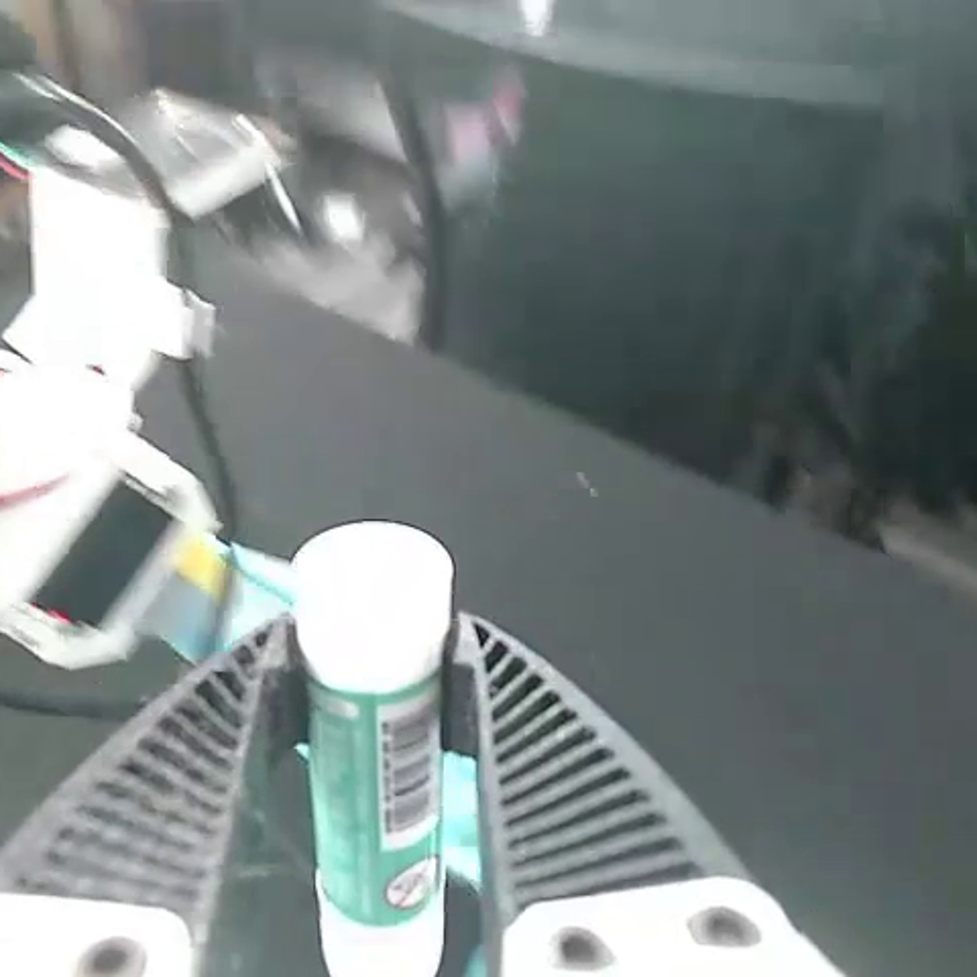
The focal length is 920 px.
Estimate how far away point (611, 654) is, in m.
0.429
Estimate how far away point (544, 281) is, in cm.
78.8
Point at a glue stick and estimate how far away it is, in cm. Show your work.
Pixel: (371, 713)
Edge pixels: (308, 749), (442, 749)
Span in the image = 442 - 308 = 134 px
Real span ~ 1.9 cm
Depth = focal length * real span / span in the image = 920 * 1.9 / 134 = 13.0 cm
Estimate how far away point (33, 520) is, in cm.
26.5
